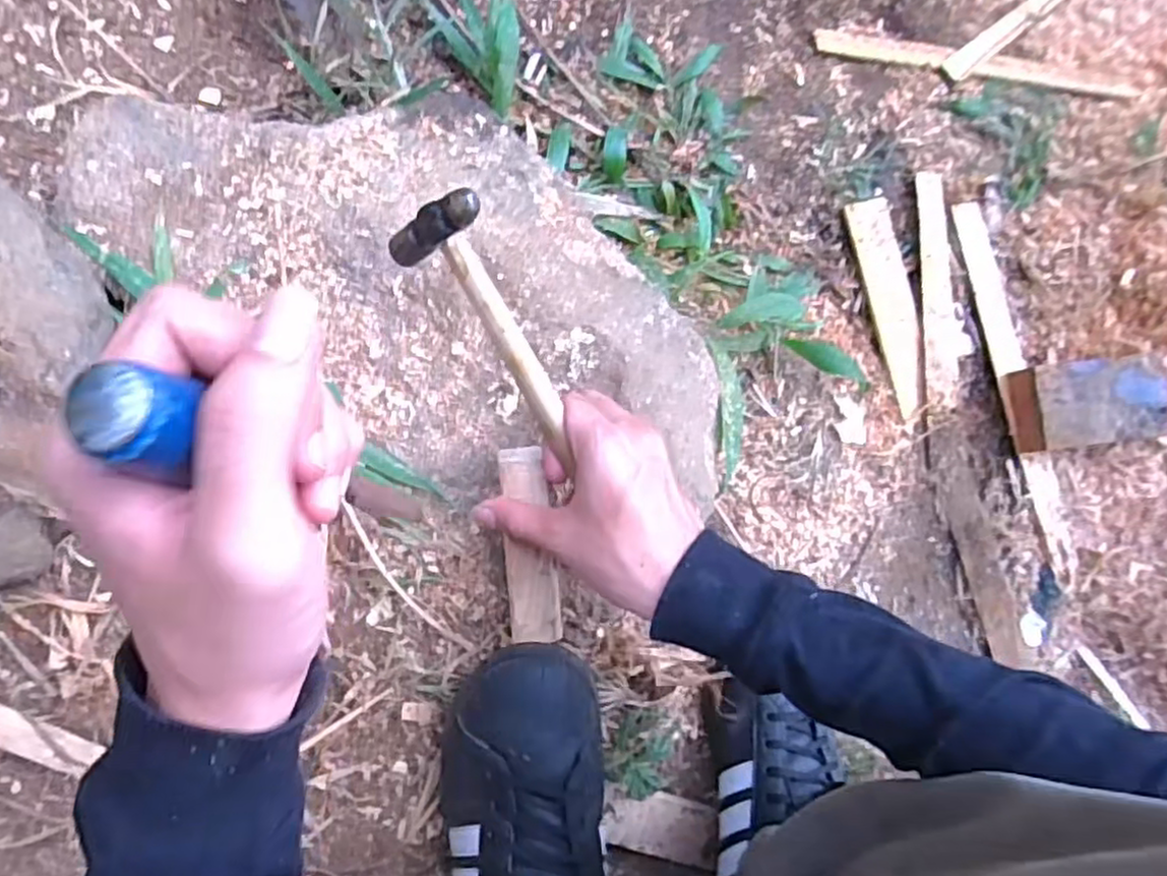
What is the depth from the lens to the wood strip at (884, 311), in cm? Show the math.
Edges: (860, 200), (918, 415)
True span across the view ~ 22.1 cm
Span in the image = sqrt((918 - 860)**2 + (415 - 200)**2) = 223 px
Focal length ~ 730 px
Depth = focal length * true span / span in the image = 730 * 22.1 / 223 = 72.3 cm
